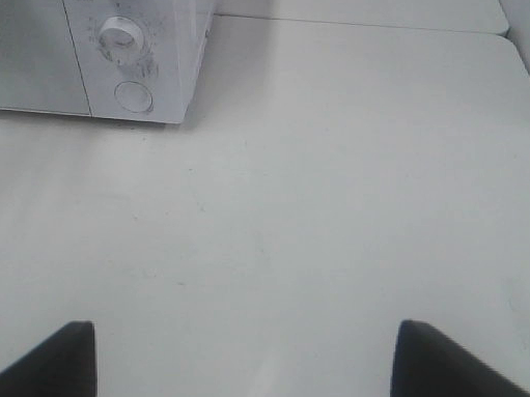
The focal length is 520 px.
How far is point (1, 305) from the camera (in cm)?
40.3
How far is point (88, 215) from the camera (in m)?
0.463
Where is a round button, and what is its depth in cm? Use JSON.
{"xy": [133, 95], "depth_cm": 49.7}
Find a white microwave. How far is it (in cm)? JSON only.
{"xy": [95, 56], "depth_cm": 46.7}
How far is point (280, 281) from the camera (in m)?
0.423
